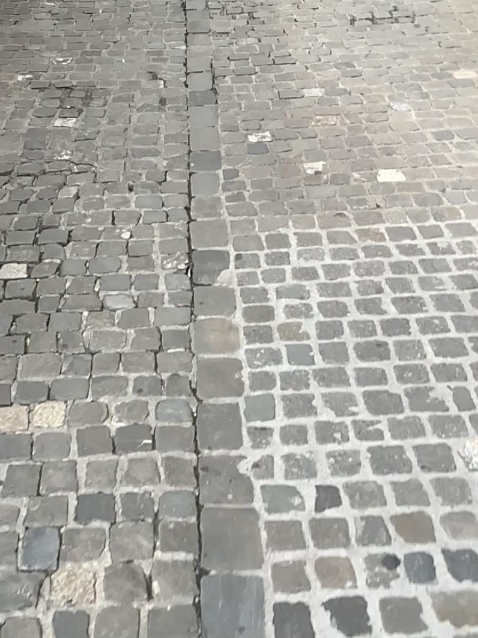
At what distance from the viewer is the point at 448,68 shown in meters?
4.44

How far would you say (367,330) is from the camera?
8.94 feet

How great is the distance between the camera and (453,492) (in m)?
2.21

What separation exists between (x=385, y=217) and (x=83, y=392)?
1.28 meters

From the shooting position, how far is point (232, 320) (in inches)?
109

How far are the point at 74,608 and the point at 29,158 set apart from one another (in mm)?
2097

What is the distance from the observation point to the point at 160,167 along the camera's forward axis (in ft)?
11.6

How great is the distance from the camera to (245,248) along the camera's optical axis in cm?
307

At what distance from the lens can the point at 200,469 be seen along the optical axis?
7.50ft

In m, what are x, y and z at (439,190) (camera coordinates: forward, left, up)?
(3.39, -0.70, 0.45)

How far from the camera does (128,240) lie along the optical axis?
313cm

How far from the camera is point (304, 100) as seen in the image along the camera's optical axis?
13.4ft

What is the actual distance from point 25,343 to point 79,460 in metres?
0.51

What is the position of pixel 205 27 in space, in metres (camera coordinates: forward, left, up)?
(4.83, 0.17, 1.49)

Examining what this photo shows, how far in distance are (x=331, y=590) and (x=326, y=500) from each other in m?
0.25

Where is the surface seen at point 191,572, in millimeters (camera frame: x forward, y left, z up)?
(2038, 99, -525)
